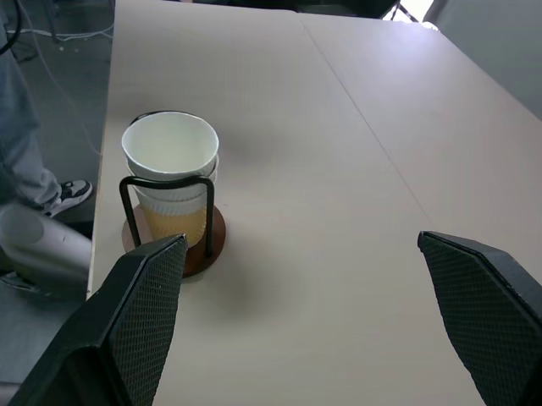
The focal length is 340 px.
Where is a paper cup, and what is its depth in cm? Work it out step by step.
Position in the image: (168, 145)
Opposite edges: (122, 146), (218, 146)
Size in the image = 218 - 122 = 96 px
True size: about 7.0 cm
Distance from the camera = focal length * true size / size in the image = 340 * 7.0 / 96 = 24.8 cm
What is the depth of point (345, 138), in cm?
50.1
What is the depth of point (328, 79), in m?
0.605
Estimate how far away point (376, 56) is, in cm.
70.0
